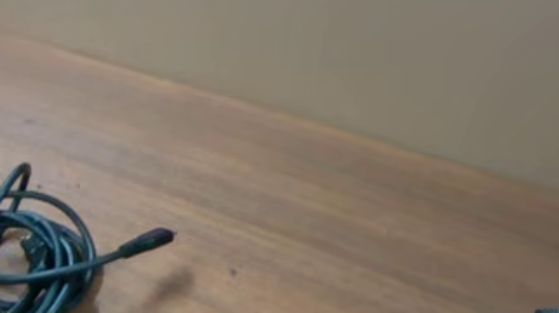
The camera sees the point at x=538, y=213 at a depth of 22 in.
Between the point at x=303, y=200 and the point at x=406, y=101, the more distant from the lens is the point at x=406, y=101.
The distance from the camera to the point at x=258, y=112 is 26 in.
